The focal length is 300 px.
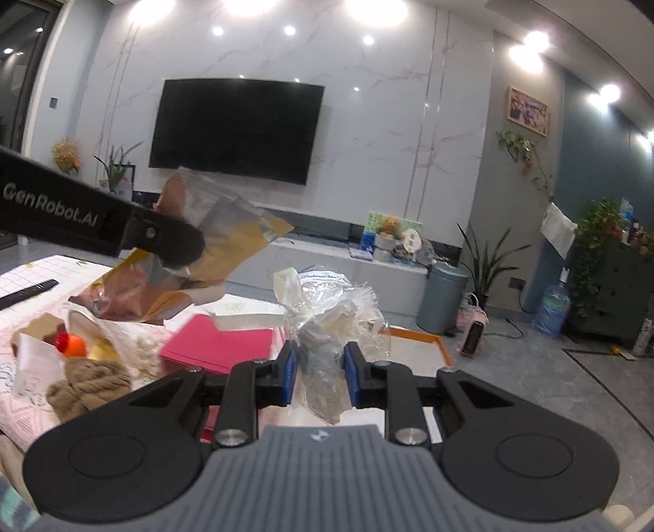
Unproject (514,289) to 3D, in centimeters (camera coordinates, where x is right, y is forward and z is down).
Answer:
(155.8, 215.9, 9.8)

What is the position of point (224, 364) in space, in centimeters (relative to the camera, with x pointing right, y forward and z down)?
(-10.2, 29.3, 8.8)

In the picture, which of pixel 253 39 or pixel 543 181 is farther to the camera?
pixel 543 181

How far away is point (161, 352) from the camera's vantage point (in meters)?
0.286

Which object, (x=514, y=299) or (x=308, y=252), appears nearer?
(x=308, y=252)

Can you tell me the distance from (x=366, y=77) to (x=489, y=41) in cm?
111.6

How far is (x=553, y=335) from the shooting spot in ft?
6.435

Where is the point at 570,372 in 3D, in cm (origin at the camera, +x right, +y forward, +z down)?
(156.4, 141.3, 59.8)

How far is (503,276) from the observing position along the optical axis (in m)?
2.139

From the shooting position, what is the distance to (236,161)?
186.1cm

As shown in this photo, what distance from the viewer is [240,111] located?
175.9 centimetres

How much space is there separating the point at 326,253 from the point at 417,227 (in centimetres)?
66.9

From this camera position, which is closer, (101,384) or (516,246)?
(101,384)

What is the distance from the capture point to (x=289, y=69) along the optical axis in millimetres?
1748

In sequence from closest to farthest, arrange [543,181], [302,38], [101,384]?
[101,384] → [302,38] → [543,181]

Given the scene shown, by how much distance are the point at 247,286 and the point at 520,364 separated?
1.775 m

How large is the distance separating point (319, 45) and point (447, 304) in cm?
192.2

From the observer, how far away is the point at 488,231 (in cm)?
201.9

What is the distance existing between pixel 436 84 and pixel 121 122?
8.017 ft

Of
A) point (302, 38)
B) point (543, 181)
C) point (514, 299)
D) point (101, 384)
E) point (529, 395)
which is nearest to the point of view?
point (101, 384)

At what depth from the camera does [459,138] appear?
6.051ft

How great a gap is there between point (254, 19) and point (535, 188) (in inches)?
98.12

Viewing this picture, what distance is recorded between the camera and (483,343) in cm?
169.8
